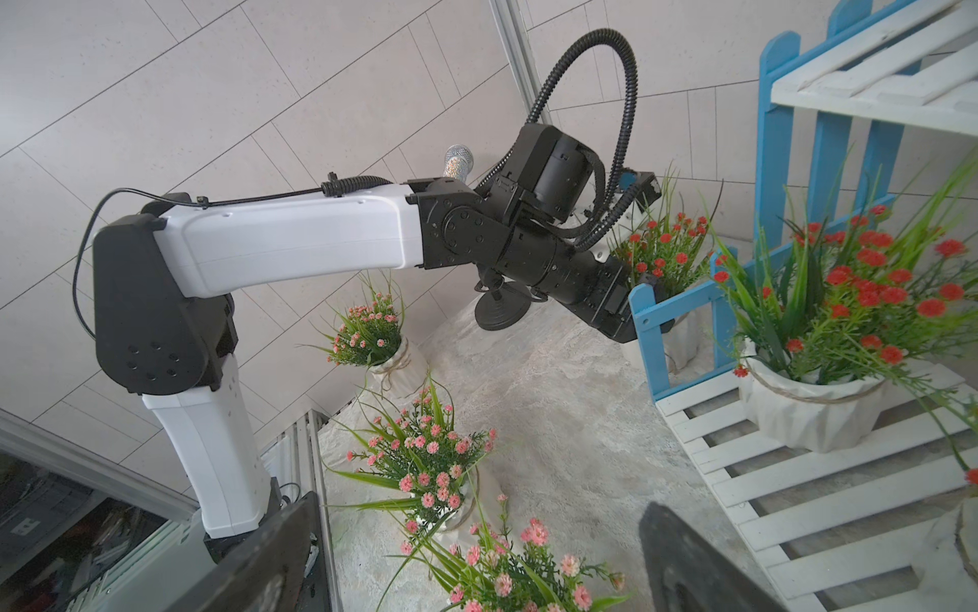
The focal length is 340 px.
Q: Relative to where the hand is now, is the white pot at [816, 417] left or right?
A: Right.
Q: Distance from the jaw tips to the white pot at [816, 417] along the approach axis (mm)?
A: About 154 millimeters.
